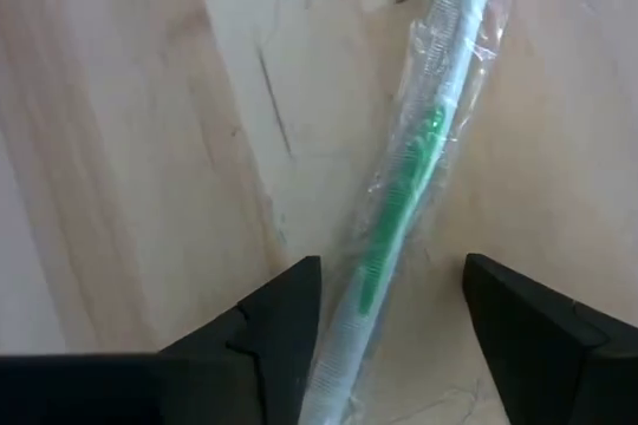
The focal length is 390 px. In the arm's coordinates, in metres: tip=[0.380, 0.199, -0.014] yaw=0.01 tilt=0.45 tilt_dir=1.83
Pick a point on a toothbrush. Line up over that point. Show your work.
Toothbrush: at (365, 293)
Where the gripper would land: (402, 276)
Offset right in the picture: about -0.010 m
Offset up in the picture: about -0.004 m
Picture right, in the arm's axes = (cos(yaw), sin(yaw)) = (cos(0.01), sin(0.01)) = (1.000, 0.010)
Picture up, in the arm's axes = (-sin(yaw), cos(yaw)) = (-0.010, 1.000)
Move = offset right * picture right + offset up * picture up = -0.010 * (1.000, 0.010) + (-0.004) * (-0.010, 1.000) = (-0.010, -0.004) m
Target = tip + move = (0.380, 0.199) + (-0.010, -0.004) = (0.370, 0.195) m
Distance to move = sqrt((-0.010)^2 + (-0.004)^2) = 0.011 m
Lined up before the move (within 0.02 m)? 0.011 < 0.02, so yes
